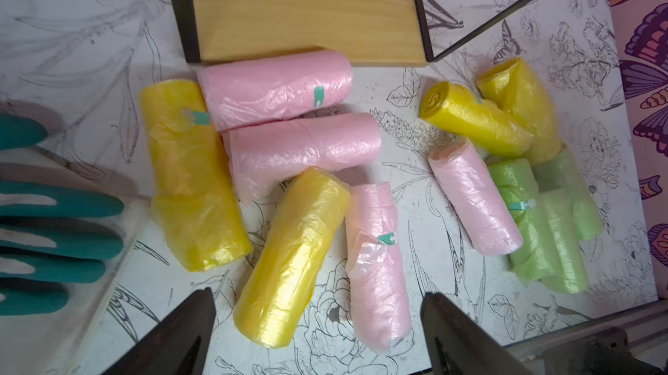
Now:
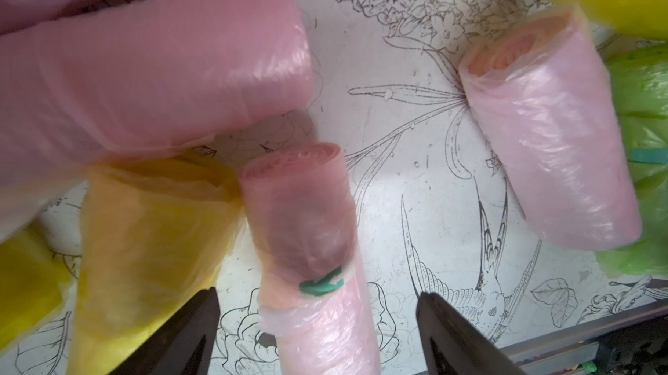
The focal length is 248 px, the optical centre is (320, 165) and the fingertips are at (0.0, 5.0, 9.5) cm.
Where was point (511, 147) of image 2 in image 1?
[455, 192]
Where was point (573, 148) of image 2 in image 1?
[480, 192]
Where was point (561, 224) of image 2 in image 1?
[487, 238]
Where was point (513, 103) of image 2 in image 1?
[452, 171]
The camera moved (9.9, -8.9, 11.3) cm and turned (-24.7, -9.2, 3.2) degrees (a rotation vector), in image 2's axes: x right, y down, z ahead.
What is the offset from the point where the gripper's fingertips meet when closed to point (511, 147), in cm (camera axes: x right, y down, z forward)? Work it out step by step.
In image 1: (455, 192)
Lens distortion: small
With the camera's turn undone = (455, 192) rotated by (24.7, 9.2, -3.2) degrees = (521, 68)
Disparity in y = 68 - 147 = -79 px
Pixels from centre = 68 - 165 = -97 px
Depth = (focal length * move down - pixels from centre * move ahead) / disparity = (248 * (-8.9) - (-97) * 11.3) / (-79) = (-2207.2 - (-1096.1)) / (-79) = -1111.1 / (-79) = 14.1 cm
Right of the camera = (x - centre x) * depth / focal length = (511 - 320) * 14.1 / 248 = 10.9 cm
Down from the camera = (y - centre y) * depth / focal length = (147 - 165) * 14.1 / 248 = -1.0 cm
From the fingertips = (right, down, depth) - fingertips = (10.9, -1.0, 14.1) - (0.0, 5.0, 9.5) = (10.9, -6.0, 4.6) cm
Between the fingers? no
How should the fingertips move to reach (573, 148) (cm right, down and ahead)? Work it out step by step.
In image 1: (480, 192)
Lens distortion: small
With the camera's turn undone = (480, 192) rotated by (24.7, 9.2, -3.2) degrees = (555, 66)
Disparity in y = 66 - 148 = -82 px
Pixels from centre = 66 - 165 = -99 px
Depth = (focal length * move down - pixels from centre * move ahead) / disparity = (248 * (-8.9) - (-99) * 11.3) / (-82) = (-2207.2 - (-1118.7)) / (-82) = -1088.5 / (-82) = 13.3 cm
Right of the camera = (x - centre x) * depth / focal length = (573 - 320) * 13.3 / 248 = 13.6 cm
Down from the camera = (y - centre y) * depth / focal length = (148 - 165) * 13.3 / 248 = -0.9 cm
From the fingertips = (right, down, depth) - fingertips = (13.6, -0.9, 13.3) - (0.0, 5.0, 9.5) = (13.6, -5.9, 3.8) cm
Between the fingers? no
